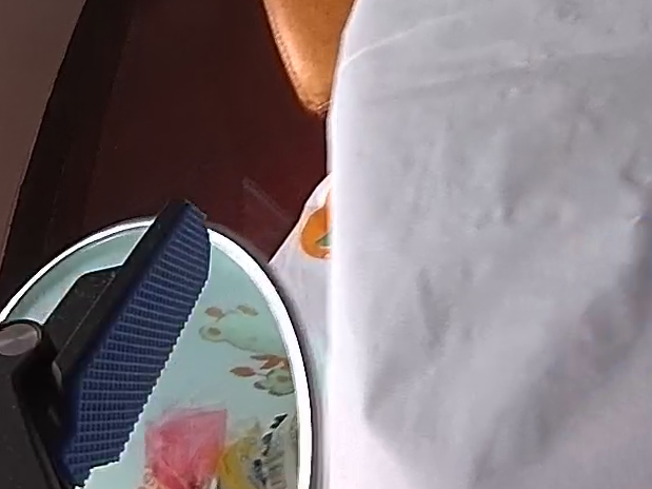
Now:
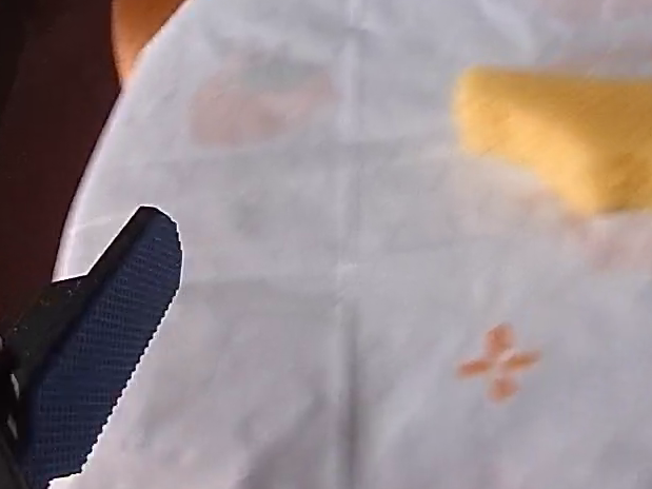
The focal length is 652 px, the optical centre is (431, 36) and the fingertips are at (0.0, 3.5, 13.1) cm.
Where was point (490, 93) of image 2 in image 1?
out of view
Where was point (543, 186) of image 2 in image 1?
out of view
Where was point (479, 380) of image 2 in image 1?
out of view
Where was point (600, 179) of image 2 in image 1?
out of view
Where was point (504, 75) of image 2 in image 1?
out of view
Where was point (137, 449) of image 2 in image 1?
[501, 221]
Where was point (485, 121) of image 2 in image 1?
out of view
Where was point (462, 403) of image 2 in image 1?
out of view
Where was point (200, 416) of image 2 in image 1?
[572, 174]
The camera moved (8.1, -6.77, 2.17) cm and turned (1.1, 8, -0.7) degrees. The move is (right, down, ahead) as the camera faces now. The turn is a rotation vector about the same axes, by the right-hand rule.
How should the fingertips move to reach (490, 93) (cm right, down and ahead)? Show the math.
Same point in image 1: out of view, so can't triangulate
Depth by eye ≈ 19.2 cm
Right of the camera = (x − centre x) × depth ÷ focal length = (490 − 431) × 19.2 ÷ 652 = 1.7 cm
Down from the camera = (y − centre y) × depth ÷ focal length = (93 − 36) × 19.2 ÷ 652 = 1.7 cm
From the fingertips = (right, down, depth) − fingertips = (1.7, 1.7, 19.2) − (0.0, 3.5, 13.1) = (1.7, -1.8, 6.1) cm
Between the fingers? no
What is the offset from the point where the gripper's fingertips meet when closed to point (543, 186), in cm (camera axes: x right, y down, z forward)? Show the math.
Same point in image 1: out of view, so can't triangulate
Depth by eye ≈ 19.4 cm
Right of the camera ≈ 3.4 cm
Down from the camera ≈ 4.6 cm
From the fingertips = (right, down, depth) − fingertips = (3.4, 4.6, 19.4) − (0.0, 3.5, 13.1) = (3.4, 1.1, 6.3) cm
Between the fingers? no
